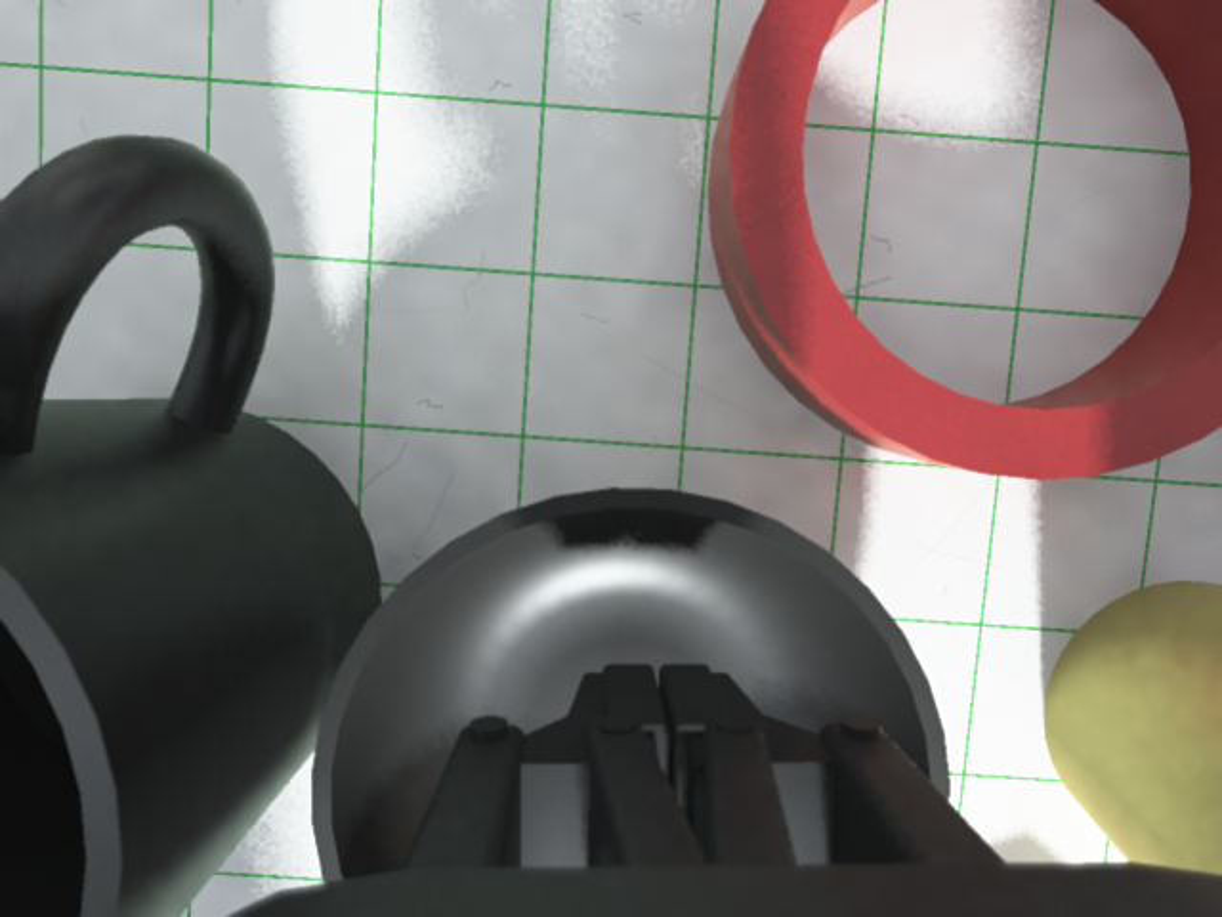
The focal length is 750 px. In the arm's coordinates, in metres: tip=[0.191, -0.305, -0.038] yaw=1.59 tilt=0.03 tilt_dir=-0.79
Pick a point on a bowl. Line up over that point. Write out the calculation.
Bowl: pixel (587, 618)
Spot straight below the gripper: (647, 670)
Error right in the picture ≈ -0.011 m
Error up in the picture ≈ 0.010 m
Picture right, in the arm's axes = (cos(yaw), sin(yaw)) = (cos(1.59), sin(1.59)) = (-0.019, 1.000)
Picture up, in the arm's axes = (-sin(yaw), cos(yaw)) = (-1.000, -0.019)
Move = error right * picture right + error up * picture up = -0.011 * (-0.019, 1.000) + 0.010 * (-1.000, -0.019) = (-0.010, -0.011) m
Goal = tip + move = (0.191, -0.305) + (-0.010, -0.011) = (0.181, -0.316) m
Length of the move = sqrt((-0.010)^2 + (-0.011)^2) = 0.015 m
Lined up already (within 0.02 m)? 0.015 < 0.02, so yes
